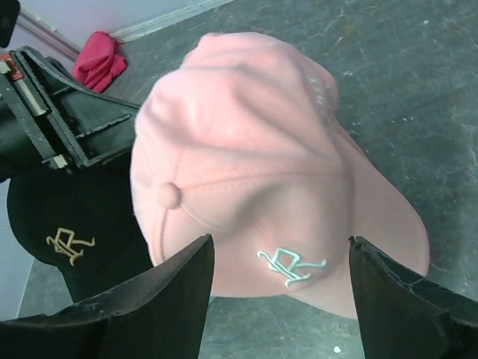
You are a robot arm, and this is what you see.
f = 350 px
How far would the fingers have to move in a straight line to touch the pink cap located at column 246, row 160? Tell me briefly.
Looks like 0.061 meters.
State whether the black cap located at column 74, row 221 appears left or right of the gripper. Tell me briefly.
Left, no doubt.
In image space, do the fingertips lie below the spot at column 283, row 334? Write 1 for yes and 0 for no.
0.
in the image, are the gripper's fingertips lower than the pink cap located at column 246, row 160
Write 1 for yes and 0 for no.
1.
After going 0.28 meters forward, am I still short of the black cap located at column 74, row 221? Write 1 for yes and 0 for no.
0
